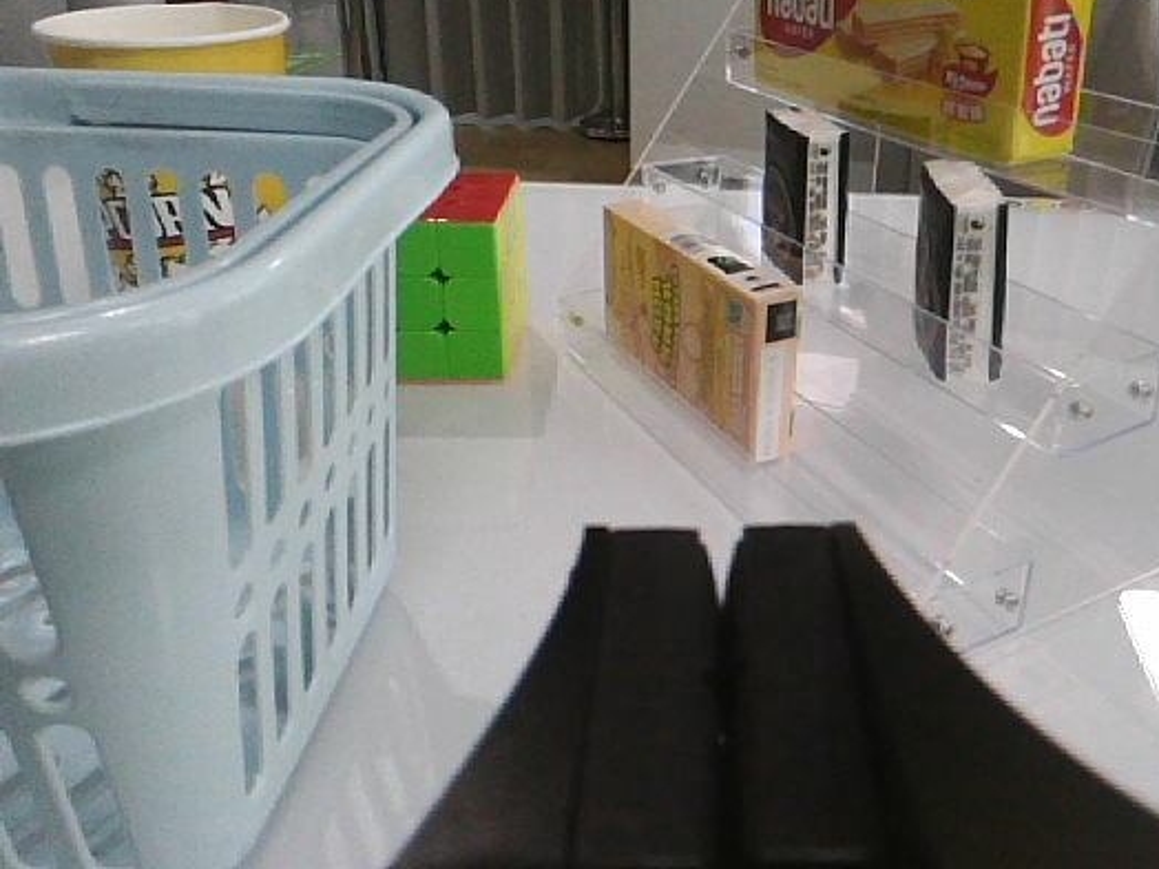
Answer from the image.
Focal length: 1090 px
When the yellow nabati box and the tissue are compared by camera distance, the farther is the yellow nabati box.
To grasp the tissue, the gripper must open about 34 mm.
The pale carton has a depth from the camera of 516 mm.
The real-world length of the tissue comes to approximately 84 mm.
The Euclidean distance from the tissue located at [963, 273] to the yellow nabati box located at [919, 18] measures 136 mm.
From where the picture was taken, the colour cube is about 557 mm away.
